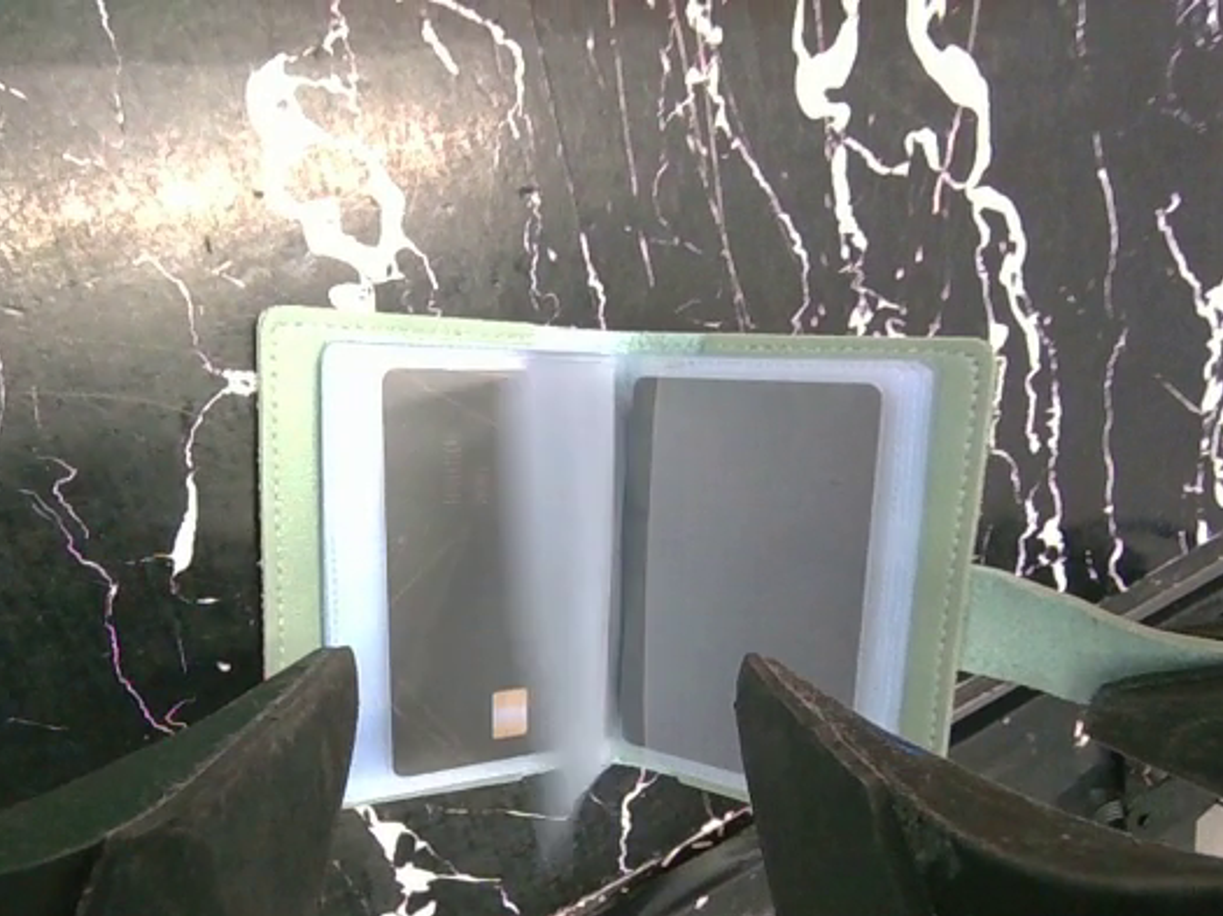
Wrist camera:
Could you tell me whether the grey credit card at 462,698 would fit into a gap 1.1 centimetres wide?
no

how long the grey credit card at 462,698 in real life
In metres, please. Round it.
0.09 metres

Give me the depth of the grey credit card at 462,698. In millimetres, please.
198 millimetres

